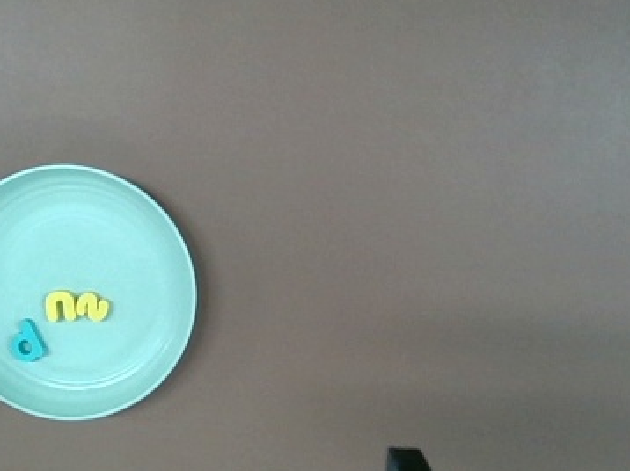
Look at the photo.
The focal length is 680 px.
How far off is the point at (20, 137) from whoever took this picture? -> 50.8 cm.
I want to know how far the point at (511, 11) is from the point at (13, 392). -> 48.6 cm.
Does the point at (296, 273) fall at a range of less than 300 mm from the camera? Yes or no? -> No.
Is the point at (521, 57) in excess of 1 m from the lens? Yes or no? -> No.
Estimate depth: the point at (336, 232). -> 54.0 cm.
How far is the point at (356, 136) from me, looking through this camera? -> 53.3 cm.
